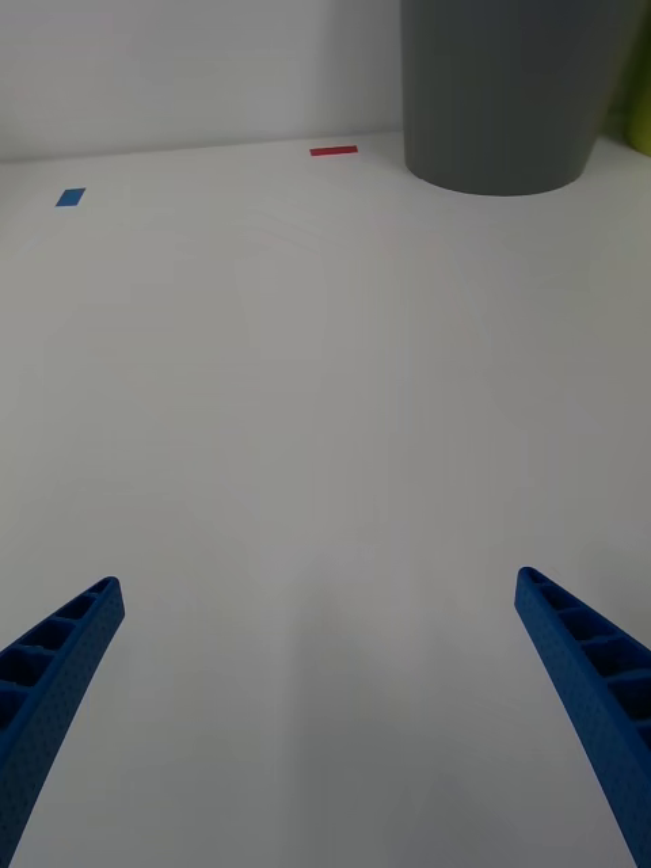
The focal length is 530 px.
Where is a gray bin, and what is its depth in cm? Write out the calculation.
Position in the image: (502, 94)
Edges: (403, 98), (615, 98)
Size in pixels = 615 - 403 = 212 px
Physical size ~ 16.2 cm
Depth = focal length * physical size / size in pixels = 530 * 16.2 / 212 = 40.5 cm
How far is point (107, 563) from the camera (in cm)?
21.0
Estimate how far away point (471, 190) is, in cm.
43.1
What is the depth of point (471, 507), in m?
0.218
